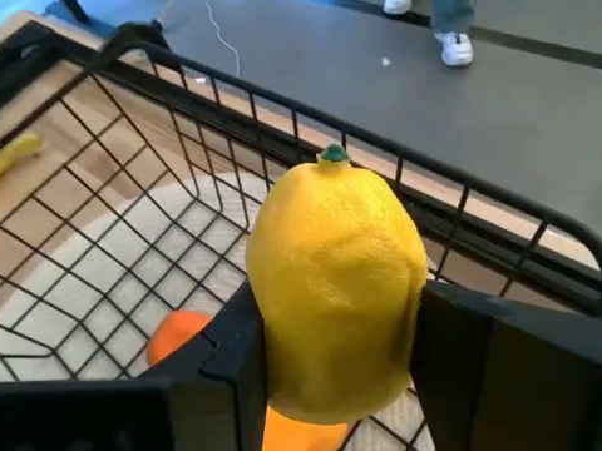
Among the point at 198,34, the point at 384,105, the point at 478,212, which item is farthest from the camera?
the point at 198,34

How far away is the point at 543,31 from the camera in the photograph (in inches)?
59.50

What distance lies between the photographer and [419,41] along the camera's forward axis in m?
1.61

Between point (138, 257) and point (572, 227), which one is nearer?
point (572, 227)

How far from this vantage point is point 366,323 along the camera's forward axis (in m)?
0.09

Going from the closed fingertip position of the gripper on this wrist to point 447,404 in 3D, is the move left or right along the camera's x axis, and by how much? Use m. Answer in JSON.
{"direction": "right", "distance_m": 0.018}

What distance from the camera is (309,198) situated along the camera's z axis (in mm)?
87

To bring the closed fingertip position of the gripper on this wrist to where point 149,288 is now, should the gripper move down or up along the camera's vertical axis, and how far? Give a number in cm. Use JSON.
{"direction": "down", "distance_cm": 2.9}

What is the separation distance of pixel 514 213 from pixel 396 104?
1.28 metres

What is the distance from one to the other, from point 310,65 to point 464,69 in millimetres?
594

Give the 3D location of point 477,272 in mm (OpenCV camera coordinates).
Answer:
(113, 30, 262)

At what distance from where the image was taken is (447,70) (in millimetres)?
1505

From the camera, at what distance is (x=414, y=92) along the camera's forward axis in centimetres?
148.3

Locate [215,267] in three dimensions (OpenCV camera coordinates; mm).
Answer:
(-64, 31, 303)

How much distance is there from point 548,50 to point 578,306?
5.158ft

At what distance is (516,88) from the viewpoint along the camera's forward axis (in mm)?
1399

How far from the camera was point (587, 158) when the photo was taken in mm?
1208

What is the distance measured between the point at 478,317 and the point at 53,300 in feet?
1.12

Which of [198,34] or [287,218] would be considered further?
[198,34]

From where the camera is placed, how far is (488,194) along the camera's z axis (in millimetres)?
151

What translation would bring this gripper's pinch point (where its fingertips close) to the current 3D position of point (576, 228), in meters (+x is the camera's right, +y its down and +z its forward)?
(0.082, -0.018, 0.026)

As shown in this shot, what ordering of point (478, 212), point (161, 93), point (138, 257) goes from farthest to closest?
point (161, 93) > point (138, 257) > point (478, 212)

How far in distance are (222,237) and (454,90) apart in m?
1.37

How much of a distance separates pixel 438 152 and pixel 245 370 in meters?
1.36

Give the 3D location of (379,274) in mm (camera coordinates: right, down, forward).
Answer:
(16, 10, 85)

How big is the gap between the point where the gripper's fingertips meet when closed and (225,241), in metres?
0.22

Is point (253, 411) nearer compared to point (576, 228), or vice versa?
point (253, 411)
